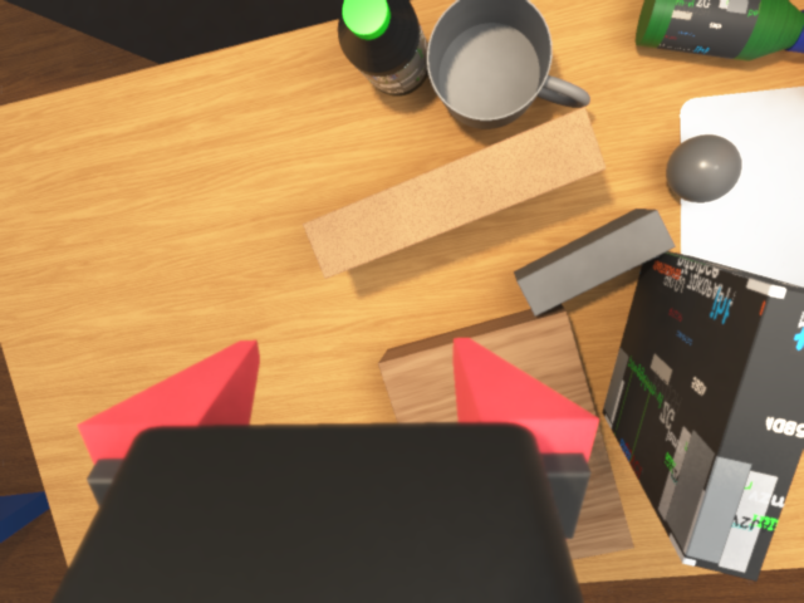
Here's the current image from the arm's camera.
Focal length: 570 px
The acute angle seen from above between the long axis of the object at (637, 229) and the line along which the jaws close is 29 deg.
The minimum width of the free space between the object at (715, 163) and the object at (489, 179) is 2.5 inches.
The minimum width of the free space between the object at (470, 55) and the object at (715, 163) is 3.3 inches.
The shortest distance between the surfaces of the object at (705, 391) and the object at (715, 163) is 1.7 inches.
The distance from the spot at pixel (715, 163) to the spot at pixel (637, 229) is 3.0 inches.
